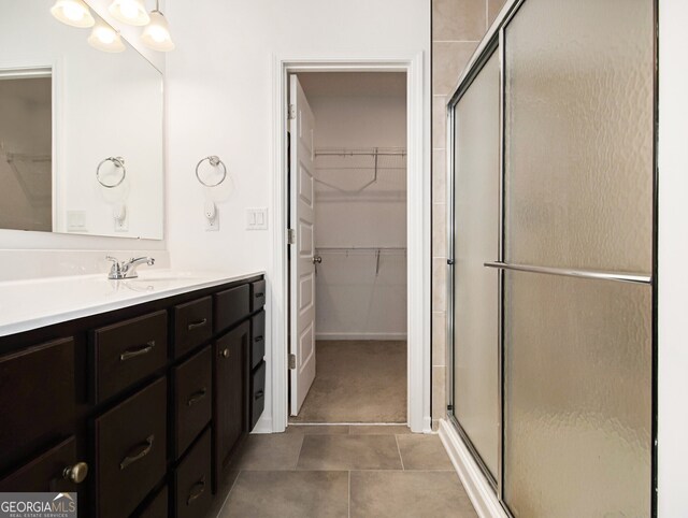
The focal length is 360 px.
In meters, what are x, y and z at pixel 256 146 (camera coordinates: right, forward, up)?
(-0.46, 1.90, 0.59)

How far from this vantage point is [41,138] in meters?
1.21

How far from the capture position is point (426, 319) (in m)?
1.88

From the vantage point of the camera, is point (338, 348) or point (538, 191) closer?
point (538, 191)

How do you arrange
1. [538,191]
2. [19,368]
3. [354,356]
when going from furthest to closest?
[354,356]
[538,191]
[19,368]

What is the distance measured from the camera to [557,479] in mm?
863

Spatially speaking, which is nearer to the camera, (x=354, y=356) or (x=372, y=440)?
(x=372, y=440)

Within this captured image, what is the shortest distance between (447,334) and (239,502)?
3.84 ft

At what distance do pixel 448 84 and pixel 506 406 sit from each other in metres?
1.54

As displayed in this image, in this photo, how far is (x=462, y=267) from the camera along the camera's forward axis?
166 cm

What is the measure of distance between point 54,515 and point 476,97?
1711 mm

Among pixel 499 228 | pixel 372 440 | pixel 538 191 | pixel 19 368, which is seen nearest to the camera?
pixel 19 368

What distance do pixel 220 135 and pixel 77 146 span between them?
68 centimetres

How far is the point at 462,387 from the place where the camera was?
1.65 m

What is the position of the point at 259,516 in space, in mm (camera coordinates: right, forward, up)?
(-298, 1272, -909)

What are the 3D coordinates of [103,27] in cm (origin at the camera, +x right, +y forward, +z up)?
(-100, 149, 96)

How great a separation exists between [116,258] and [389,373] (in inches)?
80.5

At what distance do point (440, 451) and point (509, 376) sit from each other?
0.79 meters

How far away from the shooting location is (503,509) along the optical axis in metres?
1.14

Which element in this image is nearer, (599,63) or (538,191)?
(599,63)

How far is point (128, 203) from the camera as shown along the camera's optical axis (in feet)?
5.42

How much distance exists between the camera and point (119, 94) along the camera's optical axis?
5.30 feet

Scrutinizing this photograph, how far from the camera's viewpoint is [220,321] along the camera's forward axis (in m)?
1.28
